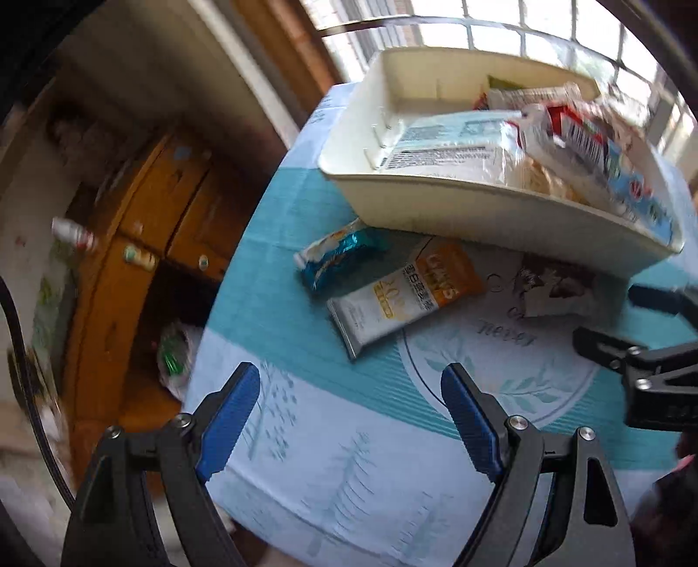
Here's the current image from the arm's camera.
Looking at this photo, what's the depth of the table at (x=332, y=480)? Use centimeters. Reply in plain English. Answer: From the lens, the table at (x=332, y=480) is about 20 centimeters away.
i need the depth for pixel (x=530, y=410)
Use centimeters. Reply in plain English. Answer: Along the camera's viewing axis, pixel (x=530, y=410) is 17 centimeters out.
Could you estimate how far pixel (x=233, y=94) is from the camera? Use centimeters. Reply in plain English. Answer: Pixel (x=233, y=94) has a depth from the camera of 40 centimeters.
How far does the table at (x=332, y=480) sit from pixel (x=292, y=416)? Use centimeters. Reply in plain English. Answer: Going straight from pixel (x=292, y=416) to the table at (x=332, y=480) covers 7 centimeters.
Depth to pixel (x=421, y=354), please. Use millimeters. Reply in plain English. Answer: From where the picture was taken, pixel (x=421, y=354) is about 208 millimeters away.
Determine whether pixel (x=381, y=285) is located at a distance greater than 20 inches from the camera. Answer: no
